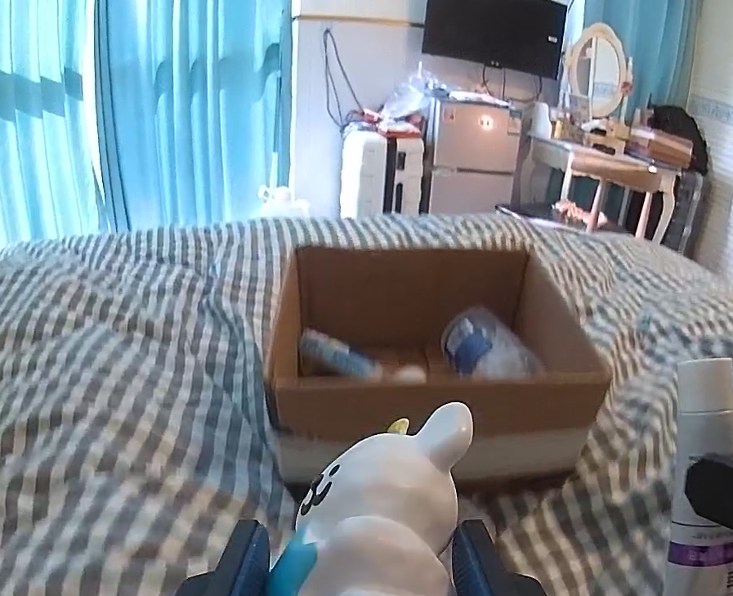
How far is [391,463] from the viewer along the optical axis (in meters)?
0.11

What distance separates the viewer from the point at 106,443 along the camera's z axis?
0.27 m

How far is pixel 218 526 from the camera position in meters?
0.24

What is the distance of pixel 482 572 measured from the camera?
0.08 m

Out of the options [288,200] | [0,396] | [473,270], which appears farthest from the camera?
[288,200]

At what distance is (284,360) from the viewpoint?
33.8 centimetres

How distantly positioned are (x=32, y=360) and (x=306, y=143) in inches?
84.09

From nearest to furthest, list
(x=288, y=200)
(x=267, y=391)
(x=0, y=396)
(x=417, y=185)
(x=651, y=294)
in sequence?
(x=267, y=391), (x=0, y=396), (x=651, y=294), (x=288, y=200), (x=417, y=185)

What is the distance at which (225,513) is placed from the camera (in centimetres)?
25.9

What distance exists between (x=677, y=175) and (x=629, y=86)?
56.5cm

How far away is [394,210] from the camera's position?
2.09 m

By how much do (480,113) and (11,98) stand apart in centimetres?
177.3

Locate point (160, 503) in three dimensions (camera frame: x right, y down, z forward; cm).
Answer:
(-10.9, 10.3, 23.1)

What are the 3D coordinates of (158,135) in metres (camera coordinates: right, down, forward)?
(-0.973, -0.822, 2.191)

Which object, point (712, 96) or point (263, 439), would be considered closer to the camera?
point (263, 439)

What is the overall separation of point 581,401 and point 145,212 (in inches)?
95.95

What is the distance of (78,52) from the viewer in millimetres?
1757

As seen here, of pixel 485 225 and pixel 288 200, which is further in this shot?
pixel 288 200

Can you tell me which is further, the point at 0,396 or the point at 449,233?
the point at 449,233

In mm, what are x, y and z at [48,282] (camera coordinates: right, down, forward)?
(-343, -34, 472)

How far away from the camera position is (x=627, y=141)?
7.735 ft

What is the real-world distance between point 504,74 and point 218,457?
2.49 meters

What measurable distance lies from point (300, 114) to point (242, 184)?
1.500 ft
